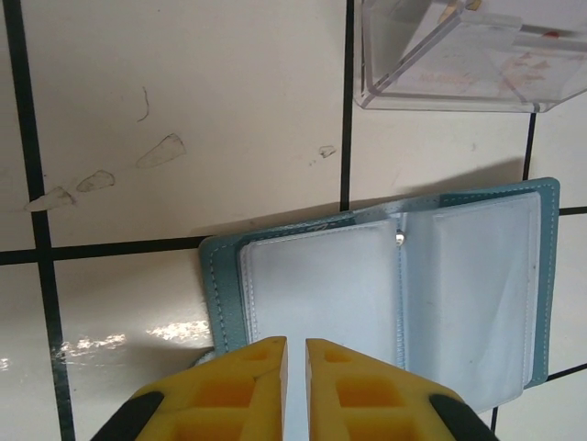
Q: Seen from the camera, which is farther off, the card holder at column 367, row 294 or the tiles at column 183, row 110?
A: It's the card holder.
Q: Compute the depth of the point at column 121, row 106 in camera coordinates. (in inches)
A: Its depth is about 4.2 inches.
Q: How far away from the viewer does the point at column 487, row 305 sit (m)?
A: Its depth is about 0.157 meters.
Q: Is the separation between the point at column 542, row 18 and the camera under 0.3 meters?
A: yes
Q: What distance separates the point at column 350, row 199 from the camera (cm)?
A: Roughly 14.1 centimeters from the viewpoint.
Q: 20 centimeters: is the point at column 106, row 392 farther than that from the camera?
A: no
